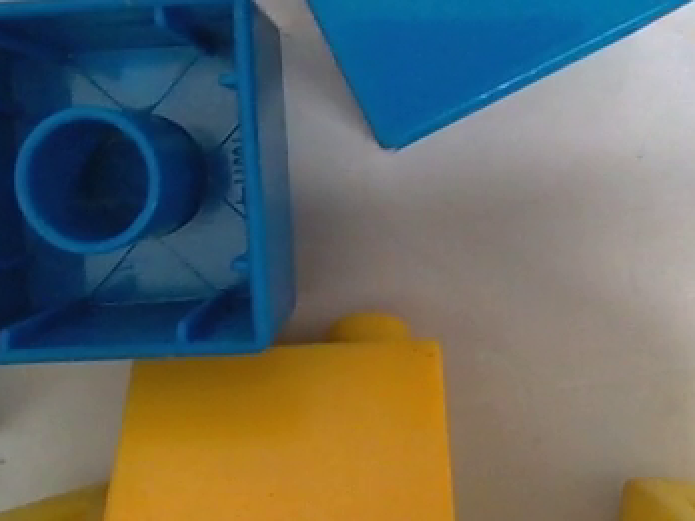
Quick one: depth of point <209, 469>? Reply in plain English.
That's 2.9 in.

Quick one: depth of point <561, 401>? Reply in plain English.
That's 3.6 in.

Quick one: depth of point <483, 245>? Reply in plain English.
That's 3.6 in.

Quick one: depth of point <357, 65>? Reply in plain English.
That's 2.3 in.

